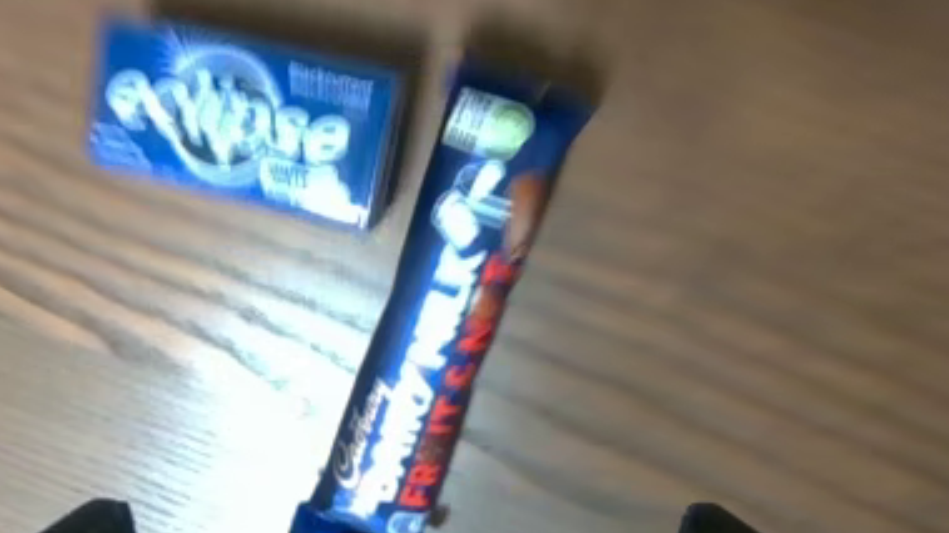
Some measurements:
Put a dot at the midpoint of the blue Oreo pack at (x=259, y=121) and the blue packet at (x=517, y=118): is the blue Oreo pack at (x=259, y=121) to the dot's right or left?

Left

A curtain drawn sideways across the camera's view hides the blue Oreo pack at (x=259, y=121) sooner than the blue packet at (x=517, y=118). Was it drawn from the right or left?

Left

